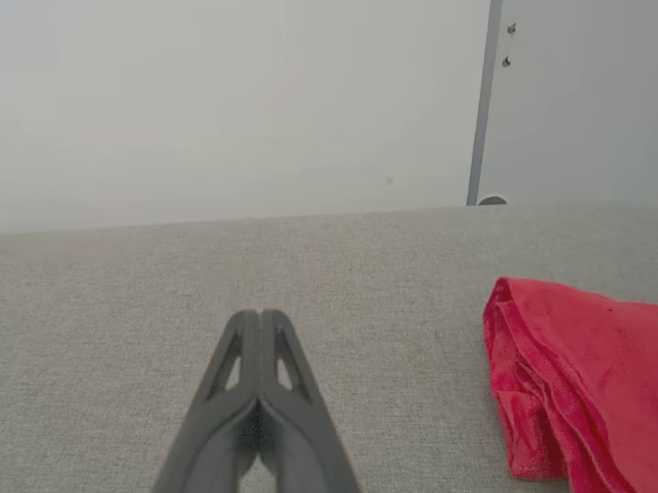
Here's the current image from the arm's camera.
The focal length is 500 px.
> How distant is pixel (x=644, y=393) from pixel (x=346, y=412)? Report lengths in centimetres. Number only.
12.2
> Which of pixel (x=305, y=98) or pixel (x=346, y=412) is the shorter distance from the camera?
pixel (x=346, y=412)
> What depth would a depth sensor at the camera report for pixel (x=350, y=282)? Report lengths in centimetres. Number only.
35.0
